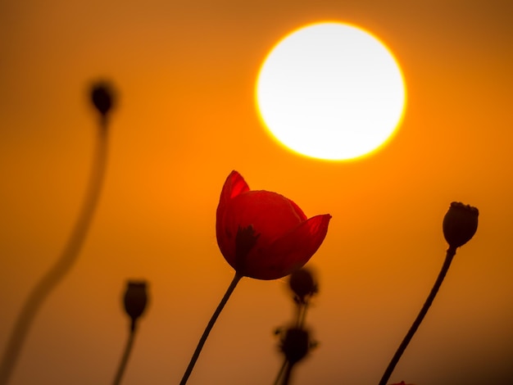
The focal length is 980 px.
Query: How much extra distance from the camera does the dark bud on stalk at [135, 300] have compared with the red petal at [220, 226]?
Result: 58mm
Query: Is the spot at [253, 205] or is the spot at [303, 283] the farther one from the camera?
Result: The spot at [303, 283]
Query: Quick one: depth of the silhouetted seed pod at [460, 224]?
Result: 338mm
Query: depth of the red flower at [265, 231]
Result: 349mm
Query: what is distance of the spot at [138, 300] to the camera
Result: 418mm
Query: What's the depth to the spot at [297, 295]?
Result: 421mm
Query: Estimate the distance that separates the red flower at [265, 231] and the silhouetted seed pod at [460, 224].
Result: 68mm
